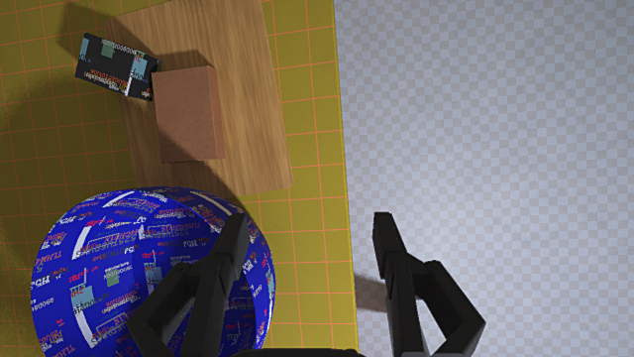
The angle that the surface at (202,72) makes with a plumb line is 89 degrees.
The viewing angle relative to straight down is 10 degrees.
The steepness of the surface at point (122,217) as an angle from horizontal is 76 degrees.
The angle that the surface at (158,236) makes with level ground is 0 degrees.
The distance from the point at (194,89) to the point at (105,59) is 4 in.
